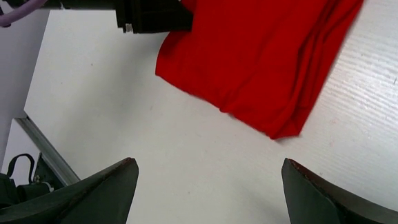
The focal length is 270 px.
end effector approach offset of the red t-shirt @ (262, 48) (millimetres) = 167
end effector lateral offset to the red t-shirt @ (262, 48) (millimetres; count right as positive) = 49
